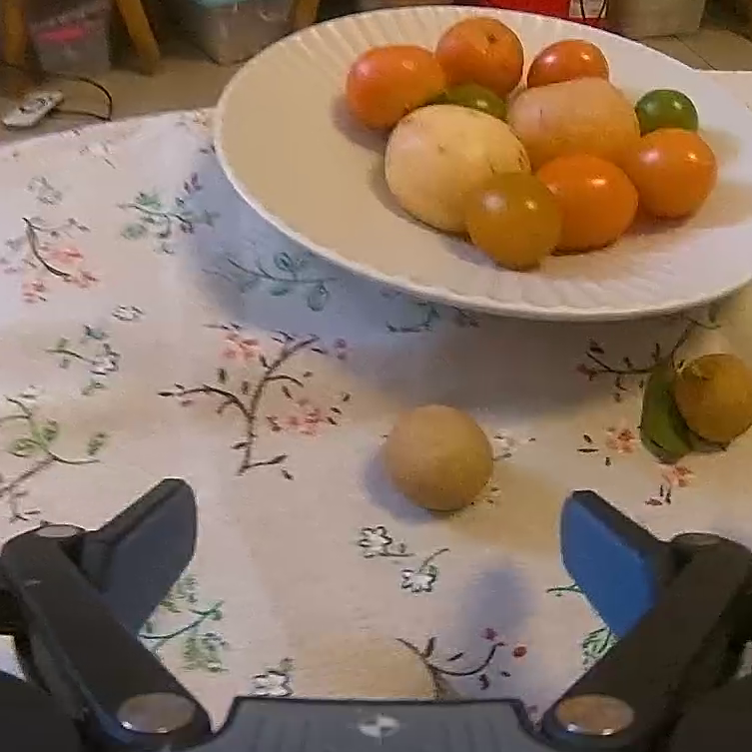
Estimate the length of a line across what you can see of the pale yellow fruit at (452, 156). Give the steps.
Real size ≈ 4.5 cm
Opposite edges: (400, 206), (494, 118)
Size in the image = √((494 − 400)² + (206 − 118)²) = 129 px
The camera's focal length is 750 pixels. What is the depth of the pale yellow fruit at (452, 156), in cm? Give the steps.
Distance from the camera = focal length × real size ÷ size in the image = 750 × 4.5 ÷ 129 = 26.2 cm
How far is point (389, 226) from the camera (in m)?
0.24
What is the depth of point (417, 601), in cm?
17.2
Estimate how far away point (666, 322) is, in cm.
23.3
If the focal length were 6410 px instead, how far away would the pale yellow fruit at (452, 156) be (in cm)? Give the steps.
Distance from the camera = focal length × real size ÷ size in the image = 6410 × 4.5 ÷ 129 = 223.6 cm
